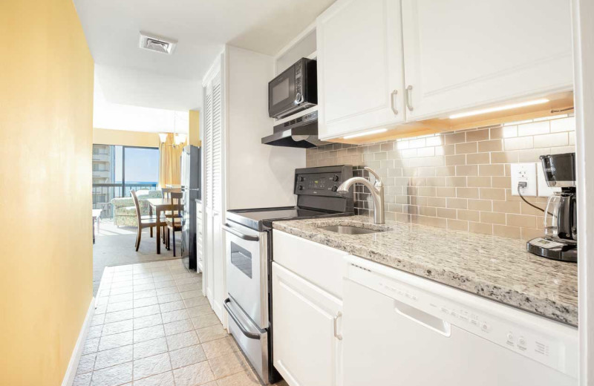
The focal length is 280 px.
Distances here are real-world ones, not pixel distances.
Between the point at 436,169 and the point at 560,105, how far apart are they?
54 cm

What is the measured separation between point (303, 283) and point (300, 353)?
1.15ft

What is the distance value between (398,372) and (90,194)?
260 cm

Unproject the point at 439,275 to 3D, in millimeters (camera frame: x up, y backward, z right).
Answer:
(-213, -728, 367)

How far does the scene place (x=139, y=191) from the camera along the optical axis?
7.44 m

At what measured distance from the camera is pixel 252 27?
1.93 m

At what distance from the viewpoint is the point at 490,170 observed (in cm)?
121

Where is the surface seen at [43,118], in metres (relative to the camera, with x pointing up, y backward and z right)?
(0.33, -1.24, -1.11)

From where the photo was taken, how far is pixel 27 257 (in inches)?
42.7

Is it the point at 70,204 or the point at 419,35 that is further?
the point at 70,204

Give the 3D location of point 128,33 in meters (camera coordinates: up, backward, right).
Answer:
(1.13, -2.02, -1.20)

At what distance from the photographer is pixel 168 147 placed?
7.46m

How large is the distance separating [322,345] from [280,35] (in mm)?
1983

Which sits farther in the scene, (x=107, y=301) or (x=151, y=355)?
(x=107, y=301)

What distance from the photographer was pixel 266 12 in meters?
1.77

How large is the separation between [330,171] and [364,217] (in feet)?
1.40

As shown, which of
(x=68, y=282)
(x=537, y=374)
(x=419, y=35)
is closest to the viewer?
(x=537, y=374)

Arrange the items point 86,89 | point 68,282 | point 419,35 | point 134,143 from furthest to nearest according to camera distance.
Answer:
point 134,143 → point 86,89 → point 68,282 → point 419,35

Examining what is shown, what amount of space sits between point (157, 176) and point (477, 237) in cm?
863

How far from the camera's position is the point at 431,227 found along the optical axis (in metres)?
1.42

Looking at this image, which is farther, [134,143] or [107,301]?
[134,143]

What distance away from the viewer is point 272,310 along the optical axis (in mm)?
1594

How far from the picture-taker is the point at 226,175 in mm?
2154
